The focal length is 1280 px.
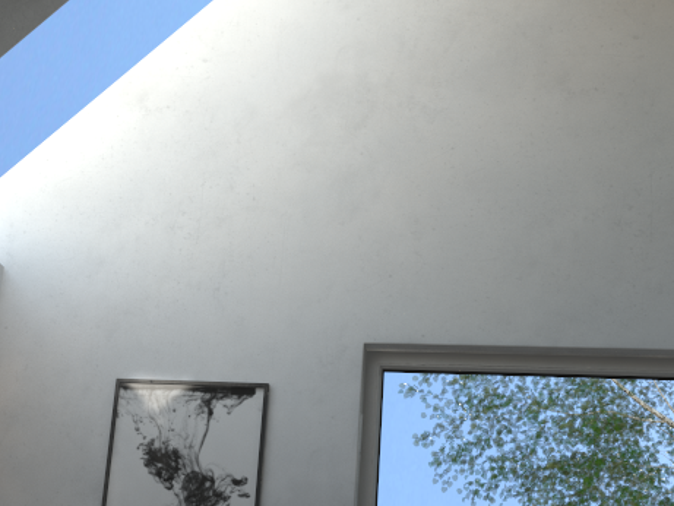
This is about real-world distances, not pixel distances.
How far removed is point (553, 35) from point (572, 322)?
905 millimetres

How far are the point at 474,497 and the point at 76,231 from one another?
57.9 inches

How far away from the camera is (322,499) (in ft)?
11.8

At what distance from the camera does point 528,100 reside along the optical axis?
3964 millimetres

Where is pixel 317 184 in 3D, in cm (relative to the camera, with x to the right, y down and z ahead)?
(-6, -21, 397)

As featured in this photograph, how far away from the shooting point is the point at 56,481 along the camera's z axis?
3.73 meters

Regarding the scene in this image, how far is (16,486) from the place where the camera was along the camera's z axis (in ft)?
12.3

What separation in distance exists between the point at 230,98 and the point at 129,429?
1.12 metres

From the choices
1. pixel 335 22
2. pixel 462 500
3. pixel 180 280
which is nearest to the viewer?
pixel 462 500

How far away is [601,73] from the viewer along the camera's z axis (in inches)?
156

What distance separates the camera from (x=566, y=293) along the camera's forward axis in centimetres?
372

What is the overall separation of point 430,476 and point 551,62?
1287 millimetres

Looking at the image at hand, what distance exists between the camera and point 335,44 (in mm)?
4144

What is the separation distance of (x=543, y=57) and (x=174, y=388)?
58.2 inches

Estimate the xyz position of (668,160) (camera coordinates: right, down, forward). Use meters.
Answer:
(0.91, -0.25, 3.83)

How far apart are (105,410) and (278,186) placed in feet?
2.86

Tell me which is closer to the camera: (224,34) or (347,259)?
(347,259)

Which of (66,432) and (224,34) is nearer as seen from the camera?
(66,432)

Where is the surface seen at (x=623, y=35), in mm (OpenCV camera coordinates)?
(827, -629, 3996)

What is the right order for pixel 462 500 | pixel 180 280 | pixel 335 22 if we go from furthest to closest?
pixel 335 22 → pixel 180 280 → pixel 462 500

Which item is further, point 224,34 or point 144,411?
point 224,34

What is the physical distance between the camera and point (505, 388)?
3.74 meters

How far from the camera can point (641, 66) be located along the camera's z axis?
13.0 ft
